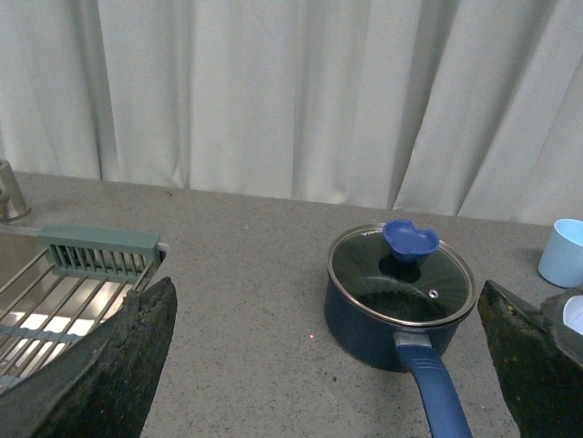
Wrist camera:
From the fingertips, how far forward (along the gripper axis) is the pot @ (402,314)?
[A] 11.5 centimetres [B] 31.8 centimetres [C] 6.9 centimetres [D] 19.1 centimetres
D

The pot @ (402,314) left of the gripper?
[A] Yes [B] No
B

